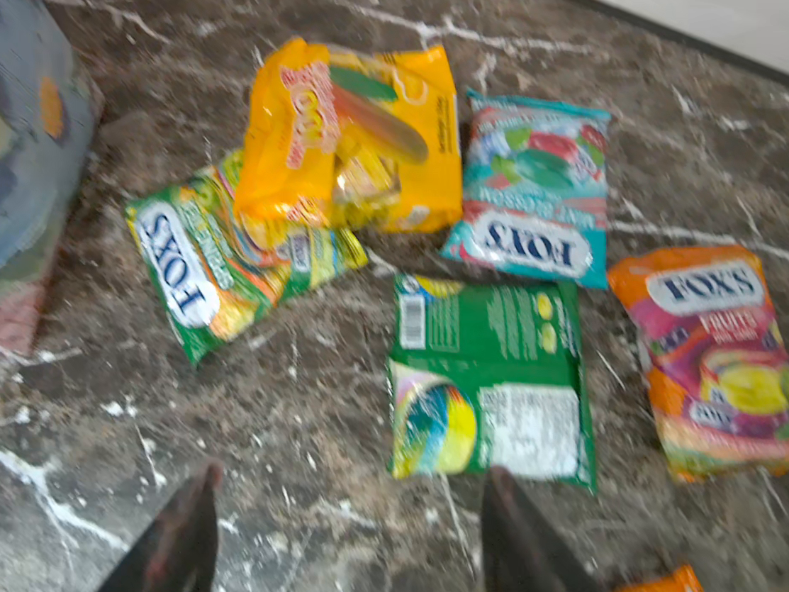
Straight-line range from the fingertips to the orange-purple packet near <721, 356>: 37.1 cm.
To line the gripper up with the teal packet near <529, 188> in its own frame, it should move 14.7 cm to the right and 5.6 cm down.
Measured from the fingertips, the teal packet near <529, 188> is 32.5 cm away.
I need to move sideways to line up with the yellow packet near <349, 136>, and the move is 0.5 cm to the right.
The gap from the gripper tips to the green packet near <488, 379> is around 26.8 cm.
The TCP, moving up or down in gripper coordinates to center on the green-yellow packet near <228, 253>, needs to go 8.6 cm down.
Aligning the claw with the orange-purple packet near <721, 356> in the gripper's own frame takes 27.4 cm to the right and 14.6 cm down.
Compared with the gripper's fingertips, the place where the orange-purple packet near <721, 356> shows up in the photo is higher.
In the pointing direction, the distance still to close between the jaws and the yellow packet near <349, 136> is 26.3 cm.
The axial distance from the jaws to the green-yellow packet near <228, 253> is 24.1 cm.
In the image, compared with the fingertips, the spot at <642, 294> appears higher.
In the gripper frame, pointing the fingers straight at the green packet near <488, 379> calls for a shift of 10.3 cm to the right and 15.5 cm down.
